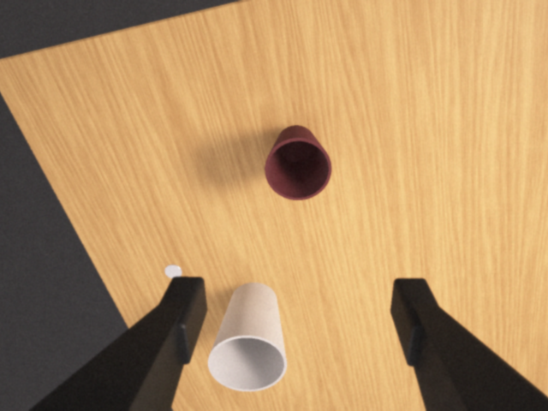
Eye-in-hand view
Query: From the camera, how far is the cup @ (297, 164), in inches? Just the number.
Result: 17.7
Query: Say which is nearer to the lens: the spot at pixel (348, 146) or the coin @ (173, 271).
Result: spot at pixel (348, 146)
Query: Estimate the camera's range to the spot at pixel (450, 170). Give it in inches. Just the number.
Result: 18.1
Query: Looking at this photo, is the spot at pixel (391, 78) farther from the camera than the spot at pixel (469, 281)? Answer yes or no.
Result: No
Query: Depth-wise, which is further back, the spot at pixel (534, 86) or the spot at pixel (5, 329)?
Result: spot at pixel (5, 329)
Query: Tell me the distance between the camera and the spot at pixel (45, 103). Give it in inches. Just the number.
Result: 17.2
